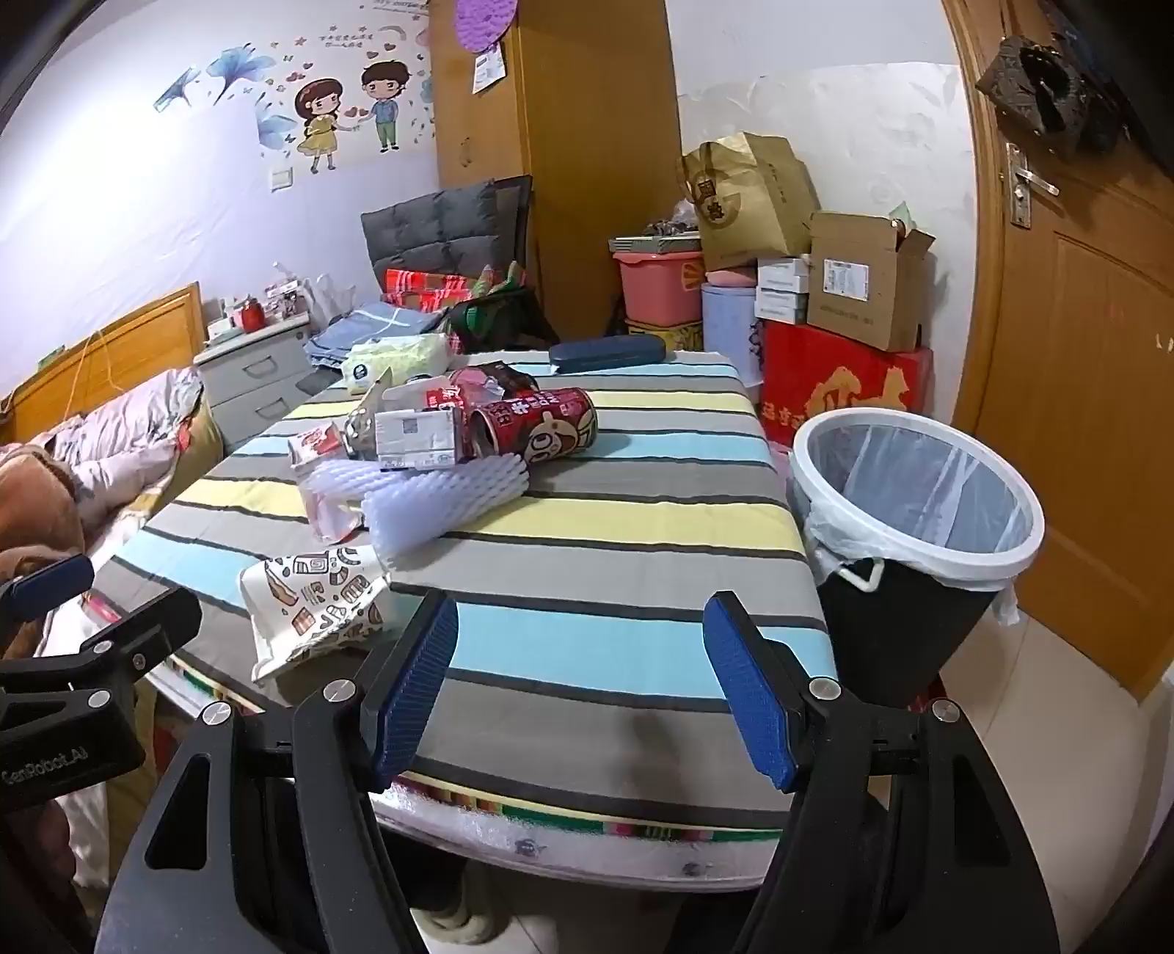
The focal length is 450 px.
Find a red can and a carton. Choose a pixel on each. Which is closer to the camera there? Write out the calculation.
Red can: pixel (544, 425), depth ~ 31.6 cm
Carton: pixel (870, 276), depth ~ 66.1 cm
Depths: 31.6 < 66.1
Closer to the camera: red can
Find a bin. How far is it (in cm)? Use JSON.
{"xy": [919, 525], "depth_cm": 36.4}
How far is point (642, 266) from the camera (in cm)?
106.3
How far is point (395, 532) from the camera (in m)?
0.244
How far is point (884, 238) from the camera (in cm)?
59.4
